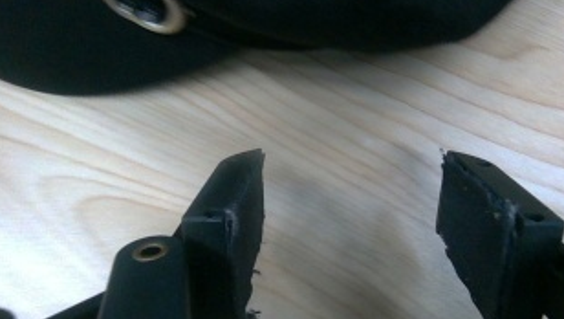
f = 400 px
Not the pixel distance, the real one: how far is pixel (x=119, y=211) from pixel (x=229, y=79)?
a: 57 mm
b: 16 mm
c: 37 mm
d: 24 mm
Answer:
a
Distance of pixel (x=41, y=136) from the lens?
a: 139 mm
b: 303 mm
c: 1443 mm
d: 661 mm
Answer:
a
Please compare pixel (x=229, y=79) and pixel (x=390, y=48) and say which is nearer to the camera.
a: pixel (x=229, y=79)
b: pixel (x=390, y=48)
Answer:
b
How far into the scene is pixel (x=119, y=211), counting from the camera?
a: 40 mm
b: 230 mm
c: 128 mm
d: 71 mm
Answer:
c
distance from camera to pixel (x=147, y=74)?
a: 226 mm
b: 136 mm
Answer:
b
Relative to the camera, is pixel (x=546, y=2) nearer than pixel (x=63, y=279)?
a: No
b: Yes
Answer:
a
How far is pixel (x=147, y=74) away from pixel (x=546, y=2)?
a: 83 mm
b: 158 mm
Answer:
b
